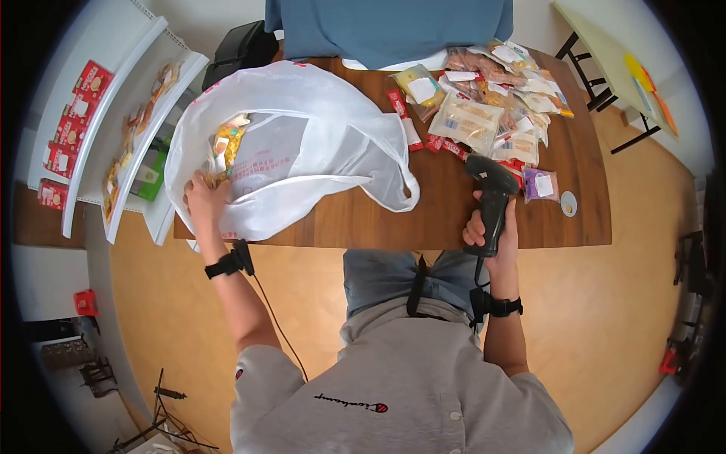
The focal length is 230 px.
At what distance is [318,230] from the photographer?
436 mm

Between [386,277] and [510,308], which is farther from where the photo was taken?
[386,277]

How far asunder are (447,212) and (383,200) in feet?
0.405

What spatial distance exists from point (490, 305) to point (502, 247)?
120 millimetres

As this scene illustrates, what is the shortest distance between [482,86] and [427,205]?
0.275 metres

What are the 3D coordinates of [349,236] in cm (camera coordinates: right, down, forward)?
(-3.3, 2.1, 43.1)

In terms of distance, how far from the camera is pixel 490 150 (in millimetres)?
358

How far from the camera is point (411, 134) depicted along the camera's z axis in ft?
1.389

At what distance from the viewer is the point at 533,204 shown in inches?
15.45

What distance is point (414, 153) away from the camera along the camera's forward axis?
0.433 meters

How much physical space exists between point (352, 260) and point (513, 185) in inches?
16.18

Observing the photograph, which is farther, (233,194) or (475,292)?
(233,194)

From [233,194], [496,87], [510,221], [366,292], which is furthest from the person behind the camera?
[366,292]

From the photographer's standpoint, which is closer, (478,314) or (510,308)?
(510,308)

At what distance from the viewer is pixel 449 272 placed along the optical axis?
23.25 inches

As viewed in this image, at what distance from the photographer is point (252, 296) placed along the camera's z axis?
0.378m

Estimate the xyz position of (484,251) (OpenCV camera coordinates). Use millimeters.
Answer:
(200, 44, 358)

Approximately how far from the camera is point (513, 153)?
0.373m

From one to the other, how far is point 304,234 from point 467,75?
0.452 meters

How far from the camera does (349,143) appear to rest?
438 mm

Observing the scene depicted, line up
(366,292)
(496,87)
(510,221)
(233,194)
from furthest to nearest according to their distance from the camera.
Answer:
1. (366,292)
2. (233,194)
3. (496,87)
4. (510,221)

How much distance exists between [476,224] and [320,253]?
83.6 centimetres

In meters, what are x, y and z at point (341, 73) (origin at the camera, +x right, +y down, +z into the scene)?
(-0.058, -0.356, 0.460)
